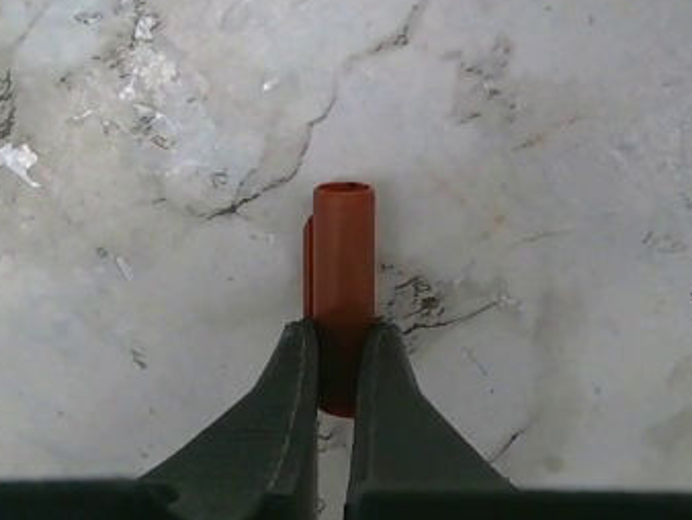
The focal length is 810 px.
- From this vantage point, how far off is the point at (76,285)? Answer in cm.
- It's 15.7 cm away.
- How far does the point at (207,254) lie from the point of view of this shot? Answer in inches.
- Somewhere near 6.0 in.
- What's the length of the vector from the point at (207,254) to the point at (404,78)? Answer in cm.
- Best guess: 4.9 cm.
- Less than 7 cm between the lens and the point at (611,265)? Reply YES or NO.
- NO
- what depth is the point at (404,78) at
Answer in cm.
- It's 14.1 cm away.
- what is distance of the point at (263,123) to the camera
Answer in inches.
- The depth is 5.7 in.
